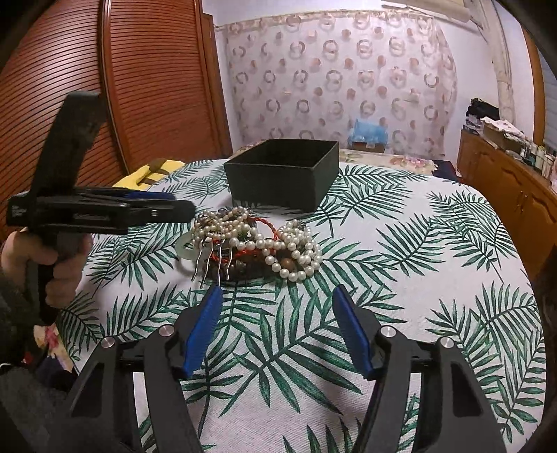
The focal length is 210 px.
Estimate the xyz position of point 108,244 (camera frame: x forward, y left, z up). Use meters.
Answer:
(0.264, 0.270, -0.015)

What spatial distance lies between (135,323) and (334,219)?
0.778 feet

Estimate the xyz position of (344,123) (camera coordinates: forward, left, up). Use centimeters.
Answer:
(181.8, -65.6, 109.2)

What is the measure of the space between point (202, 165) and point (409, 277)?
48.2cm

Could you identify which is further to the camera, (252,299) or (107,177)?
(107,177)

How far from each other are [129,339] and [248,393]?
0.12 metres

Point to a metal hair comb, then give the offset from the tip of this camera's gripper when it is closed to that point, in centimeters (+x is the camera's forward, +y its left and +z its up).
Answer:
[208, 265], offset (4.7, 6.0, 1.1)

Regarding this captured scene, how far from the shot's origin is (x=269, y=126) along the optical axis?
6.883ft

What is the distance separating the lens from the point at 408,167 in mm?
1048

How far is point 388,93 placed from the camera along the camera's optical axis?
1.47m

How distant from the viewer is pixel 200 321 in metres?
0.09

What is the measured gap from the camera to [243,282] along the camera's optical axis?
185 mm

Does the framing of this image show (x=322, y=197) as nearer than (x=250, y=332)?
No

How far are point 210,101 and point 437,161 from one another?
158.2cm

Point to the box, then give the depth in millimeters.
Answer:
[283,173], 242 millimeters

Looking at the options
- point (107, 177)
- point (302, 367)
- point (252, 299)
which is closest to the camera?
point (302, 367)

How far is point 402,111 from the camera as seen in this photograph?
150.2 centimetres

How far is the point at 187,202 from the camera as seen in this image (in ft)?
0.55

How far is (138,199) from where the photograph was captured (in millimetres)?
129
